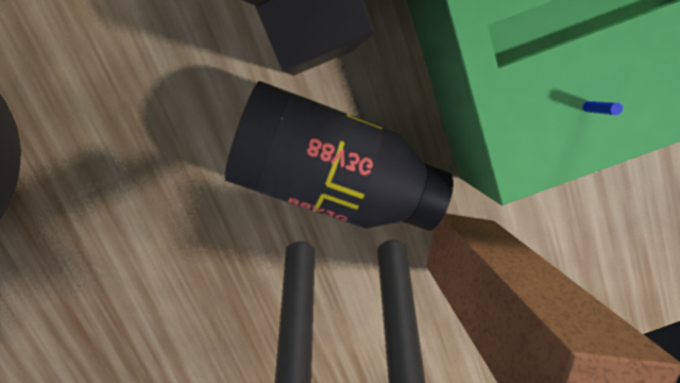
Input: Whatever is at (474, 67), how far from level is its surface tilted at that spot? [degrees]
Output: 0 degrees
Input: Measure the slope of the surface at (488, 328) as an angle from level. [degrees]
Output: 90 degrees
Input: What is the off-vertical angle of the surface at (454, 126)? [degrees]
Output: 0 degrees
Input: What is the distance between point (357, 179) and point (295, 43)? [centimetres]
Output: 6.5 cm
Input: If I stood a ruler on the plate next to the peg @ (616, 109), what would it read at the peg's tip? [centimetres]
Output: 1.7 cm
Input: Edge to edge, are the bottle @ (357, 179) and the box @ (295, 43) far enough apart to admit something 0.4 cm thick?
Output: yes
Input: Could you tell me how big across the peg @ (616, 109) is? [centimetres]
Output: 0.4 cm
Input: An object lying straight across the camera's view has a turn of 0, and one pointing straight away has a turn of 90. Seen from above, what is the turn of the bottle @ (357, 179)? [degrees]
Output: 21 degrees
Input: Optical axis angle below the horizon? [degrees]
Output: 75 degrees
